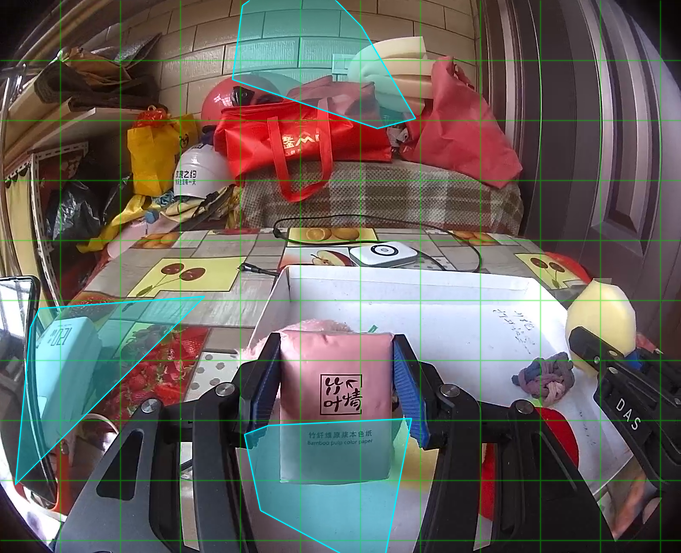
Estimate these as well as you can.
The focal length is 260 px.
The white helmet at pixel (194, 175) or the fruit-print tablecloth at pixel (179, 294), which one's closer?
It's the fruit-print tablecloth.
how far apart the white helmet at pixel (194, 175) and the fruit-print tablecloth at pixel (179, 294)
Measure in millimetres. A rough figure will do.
My estimate is 468 millimeters.
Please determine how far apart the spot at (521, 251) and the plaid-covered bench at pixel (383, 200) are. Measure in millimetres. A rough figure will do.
Approximately 327 millimeters.
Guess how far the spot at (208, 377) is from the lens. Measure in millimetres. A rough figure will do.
Roughly 183 millimeters.
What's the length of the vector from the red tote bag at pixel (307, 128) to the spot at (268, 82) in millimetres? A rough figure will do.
Roughly 288 millimeters in a straight line.
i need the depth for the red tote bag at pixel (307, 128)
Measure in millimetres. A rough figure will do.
Looks like 489 millimeters.
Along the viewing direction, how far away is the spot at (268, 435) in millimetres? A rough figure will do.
141 millimeters.
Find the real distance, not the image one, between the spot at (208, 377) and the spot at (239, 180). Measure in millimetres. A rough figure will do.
I'd say 489 millimeters.
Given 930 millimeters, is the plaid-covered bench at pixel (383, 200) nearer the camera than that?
Yes.
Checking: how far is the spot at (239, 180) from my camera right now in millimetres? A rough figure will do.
I'd estimate 546 millimeters.
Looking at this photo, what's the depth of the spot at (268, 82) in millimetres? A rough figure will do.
Looks like 578 millimeters.
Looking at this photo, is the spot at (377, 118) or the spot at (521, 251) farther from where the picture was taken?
The spot at (377, 118) is more distant.
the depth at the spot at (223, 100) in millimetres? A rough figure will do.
Roughly 530 millimeters from the viewpoint.
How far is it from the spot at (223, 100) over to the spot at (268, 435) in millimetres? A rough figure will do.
About 736 millimeters apart.
